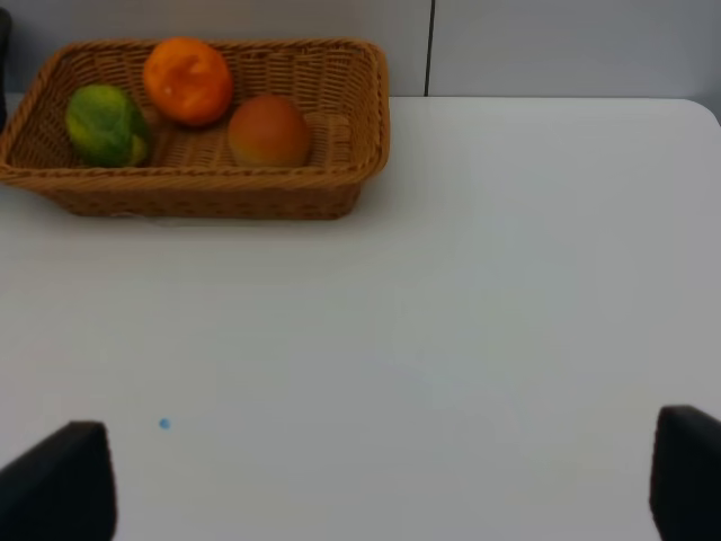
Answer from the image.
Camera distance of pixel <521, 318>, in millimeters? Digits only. 483
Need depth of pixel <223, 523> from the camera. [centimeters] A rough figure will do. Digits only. 38
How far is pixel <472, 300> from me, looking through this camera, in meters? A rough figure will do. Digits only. 0.50
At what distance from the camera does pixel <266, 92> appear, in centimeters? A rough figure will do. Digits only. 64
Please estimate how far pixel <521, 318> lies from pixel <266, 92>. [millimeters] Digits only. 322
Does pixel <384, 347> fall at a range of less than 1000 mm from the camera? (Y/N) Y.
